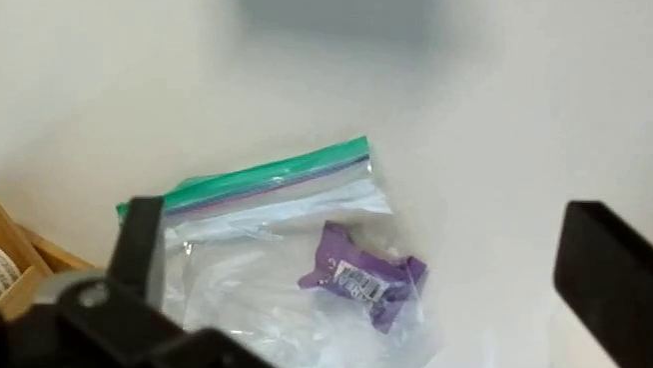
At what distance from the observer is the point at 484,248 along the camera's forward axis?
434 mm

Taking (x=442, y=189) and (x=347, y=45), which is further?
(x=442, y=189)

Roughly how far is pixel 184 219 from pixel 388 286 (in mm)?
130

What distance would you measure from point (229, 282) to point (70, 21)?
190mm

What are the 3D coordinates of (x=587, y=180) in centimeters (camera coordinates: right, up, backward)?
(13.3, 0.2, -40.5)

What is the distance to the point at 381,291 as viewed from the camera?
1.409 feet

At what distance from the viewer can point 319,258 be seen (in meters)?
0.440

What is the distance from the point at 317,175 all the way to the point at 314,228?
0.037 m

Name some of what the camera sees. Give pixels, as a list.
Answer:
- clear bag (245, 286)

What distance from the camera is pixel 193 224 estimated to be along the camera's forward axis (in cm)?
45.0

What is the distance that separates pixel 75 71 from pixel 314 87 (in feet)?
0.495

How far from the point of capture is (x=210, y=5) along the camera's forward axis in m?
0.401

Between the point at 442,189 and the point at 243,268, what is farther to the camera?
the point at 243,268

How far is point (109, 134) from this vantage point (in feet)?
1.479

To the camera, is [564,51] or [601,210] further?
[564,51]

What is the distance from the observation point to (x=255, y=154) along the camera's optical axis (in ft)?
1.429

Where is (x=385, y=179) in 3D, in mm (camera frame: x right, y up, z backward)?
(33, 3, -426)

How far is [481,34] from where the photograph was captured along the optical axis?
1.250 ft
